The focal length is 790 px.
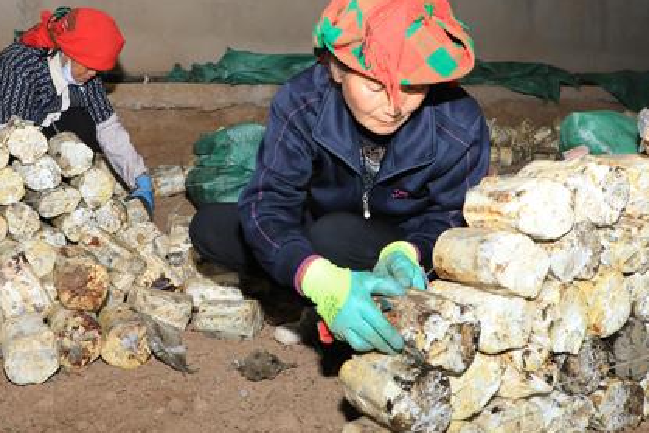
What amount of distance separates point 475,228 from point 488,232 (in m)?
0.08

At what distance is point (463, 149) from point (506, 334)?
576 mm

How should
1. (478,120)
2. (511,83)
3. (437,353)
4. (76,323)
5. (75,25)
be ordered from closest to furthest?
(437,353)
(478,120)
(76,323)
(75,25)
(511,83)

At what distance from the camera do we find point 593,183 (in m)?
2.37

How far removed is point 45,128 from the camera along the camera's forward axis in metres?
4.12

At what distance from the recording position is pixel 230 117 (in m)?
5.42

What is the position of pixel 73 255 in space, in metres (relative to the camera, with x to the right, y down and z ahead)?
(-1.03, 0.16, 3.21)

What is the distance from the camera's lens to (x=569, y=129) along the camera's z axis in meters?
4.23

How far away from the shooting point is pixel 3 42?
16.6 feet

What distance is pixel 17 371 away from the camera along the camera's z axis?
2825 millimetres

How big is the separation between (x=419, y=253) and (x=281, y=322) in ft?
3.87

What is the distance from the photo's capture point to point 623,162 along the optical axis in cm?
252

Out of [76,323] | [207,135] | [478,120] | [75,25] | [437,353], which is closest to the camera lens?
[437,353]

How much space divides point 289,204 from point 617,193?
3.25 ft

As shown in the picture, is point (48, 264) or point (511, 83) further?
point (511, 83)

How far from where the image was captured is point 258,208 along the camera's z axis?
2.49 m

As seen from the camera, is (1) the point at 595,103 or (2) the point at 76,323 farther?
(1) the point at 595,103

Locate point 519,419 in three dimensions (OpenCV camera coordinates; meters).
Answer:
(0.57, 0.59, 2.37)

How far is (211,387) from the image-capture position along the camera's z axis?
294cm

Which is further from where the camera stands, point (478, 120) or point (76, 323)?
point (76, 323)

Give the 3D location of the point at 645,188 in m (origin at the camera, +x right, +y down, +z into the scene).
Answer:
(0.99, -0.09, 2.50)

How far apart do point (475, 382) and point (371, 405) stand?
0.31 metres

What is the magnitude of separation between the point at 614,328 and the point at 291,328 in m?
1.35
